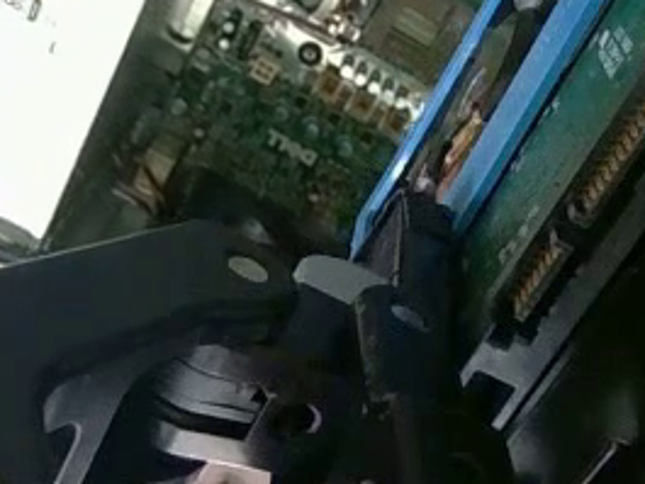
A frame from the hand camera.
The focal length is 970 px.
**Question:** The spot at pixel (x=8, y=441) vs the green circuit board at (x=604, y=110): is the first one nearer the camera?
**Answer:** Yep.

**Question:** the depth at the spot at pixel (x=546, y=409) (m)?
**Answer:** Approximately 0.129 m.

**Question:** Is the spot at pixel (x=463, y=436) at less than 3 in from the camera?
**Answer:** Nope.

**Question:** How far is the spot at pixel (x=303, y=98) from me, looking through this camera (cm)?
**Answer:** Approximately 48.2 cm.

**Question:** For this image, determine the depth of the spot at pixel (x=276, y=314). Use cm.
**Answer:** Approximately 11.3 cm.

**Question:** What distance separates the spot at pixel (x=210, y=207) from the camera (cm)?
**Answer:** Approximately 43.3 cm.

